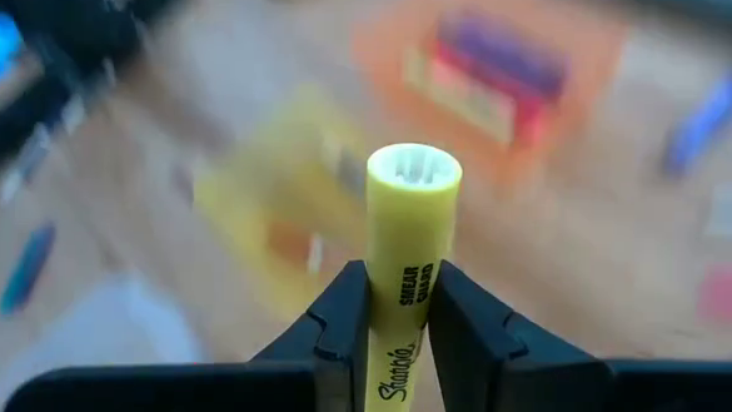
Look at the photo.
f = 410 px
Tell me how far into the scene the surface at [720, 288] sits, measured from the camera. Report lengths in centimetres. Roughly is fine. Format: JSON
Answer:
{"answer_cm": 26}
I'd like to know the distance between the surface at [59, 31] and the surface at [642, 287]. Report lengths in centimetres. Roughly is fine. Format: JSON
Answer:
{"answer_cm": 65}
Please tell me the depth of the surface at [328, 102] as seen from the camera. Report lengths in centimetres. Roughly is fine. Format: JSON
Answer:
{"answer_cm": 40}
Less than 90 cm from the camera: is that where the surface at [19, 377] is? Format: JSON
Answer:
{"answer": true}
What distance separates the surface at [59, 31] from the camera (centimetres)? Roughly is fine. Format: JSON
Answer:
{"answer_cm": 48}
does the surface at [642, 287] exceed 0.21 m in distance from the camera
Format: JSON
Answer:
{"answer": true}
